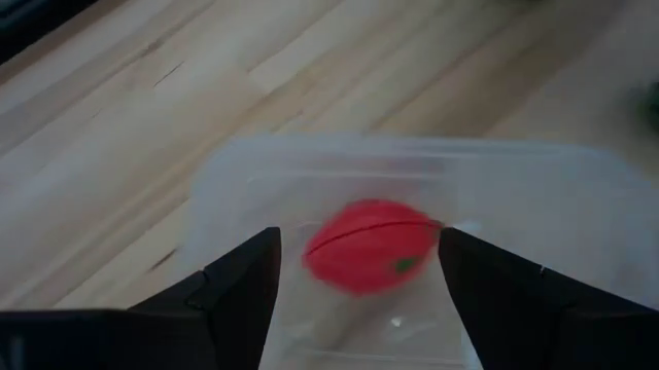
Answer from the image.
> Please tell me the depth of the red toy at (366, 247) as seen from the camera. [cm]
about 16.3 cm
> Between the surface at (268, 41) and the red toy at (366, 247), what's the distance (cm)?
about 17.8 cm
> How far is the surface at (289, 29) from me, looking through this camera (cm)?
about 25.3 cm
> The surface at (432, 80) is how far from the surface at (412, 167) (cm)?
about 6.7 cm
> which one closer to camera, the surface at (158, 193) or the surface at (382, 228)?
the surface at (382, 228)
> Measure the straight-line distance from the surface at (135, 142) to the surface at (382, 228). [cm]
about 18.9 cm
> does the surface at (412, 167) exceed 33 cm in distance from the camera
no
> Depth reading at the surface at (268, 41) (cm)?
about 25.1 cm
